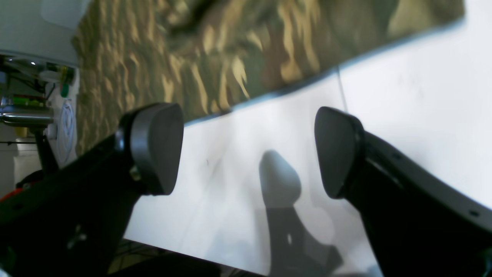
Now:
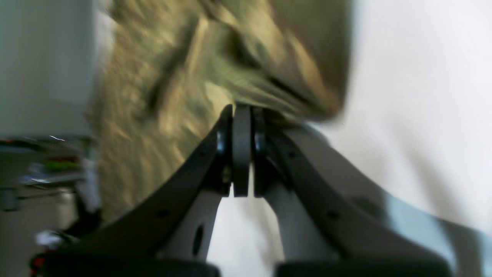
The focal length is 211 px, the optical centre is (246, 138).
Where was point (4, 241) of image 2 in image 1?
out of view
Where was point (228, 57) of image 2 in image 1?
out of view
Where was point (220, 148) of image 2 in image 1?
on the gripper
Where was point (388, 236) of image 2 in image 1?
on the gripper
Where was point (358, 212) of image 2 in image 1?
on the gripper
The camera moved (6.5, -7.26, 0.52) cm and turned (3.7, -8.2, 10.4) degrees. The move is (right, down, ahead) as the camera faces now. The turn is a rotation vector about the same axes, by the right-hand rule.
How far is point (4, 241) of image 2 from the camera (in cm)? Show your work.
In image 1: out of view, so can't triangulate
Depth ~ 120.6 cm
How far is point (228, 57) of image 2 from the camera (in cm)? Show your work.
In image 1: out of view, so can't triangulate
Depth ~ 13.1 cm
